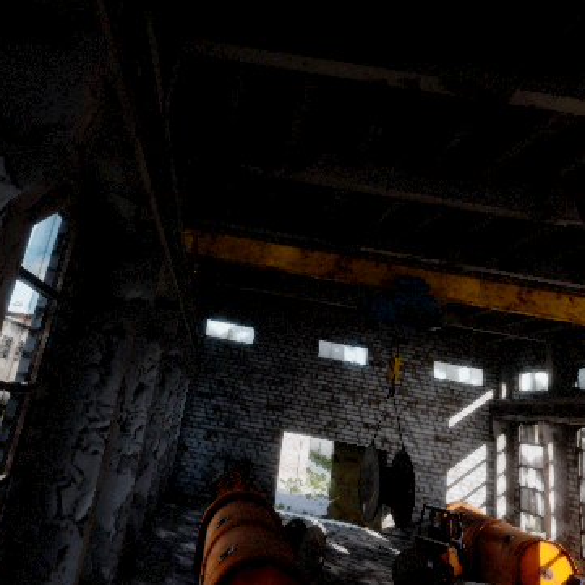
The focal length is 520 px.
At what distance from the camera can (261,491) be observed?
28371 mm

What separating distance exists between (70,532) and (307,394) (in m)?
23.7

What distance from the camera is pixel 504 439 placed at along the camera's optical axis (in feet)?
100

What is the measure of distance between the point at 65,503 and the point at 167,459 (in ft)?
58.9

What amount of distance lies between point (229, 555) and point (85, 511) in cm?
537

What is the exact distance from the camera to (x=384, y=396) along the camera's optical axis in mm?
30372

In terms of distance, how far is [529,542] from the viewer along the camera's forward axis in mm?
21319

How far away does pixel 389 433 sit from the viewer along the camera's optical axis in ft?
98.5

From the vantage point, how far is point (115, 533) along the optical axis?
34.0 ft

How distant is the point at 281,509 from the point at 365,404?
8238 millimetres

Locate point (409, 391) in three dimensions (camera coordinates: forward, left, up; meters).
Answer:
(30.64, -6.02, -5.07)

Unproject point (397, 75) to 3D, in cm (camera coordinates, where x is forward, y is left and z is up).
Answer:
(840, -168, 358)

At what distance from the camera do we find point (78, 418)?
6.53 metres

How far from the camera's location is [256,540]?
11486 millimetres

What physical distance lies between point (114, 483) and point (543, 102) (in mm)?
10420

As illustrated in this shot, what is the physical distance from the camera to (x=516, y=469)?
3008 cm

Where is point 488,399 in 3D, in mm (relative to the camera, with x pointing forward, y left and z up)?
(31272, -10256, -5438)

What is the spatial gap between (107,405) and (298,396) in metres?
23.4
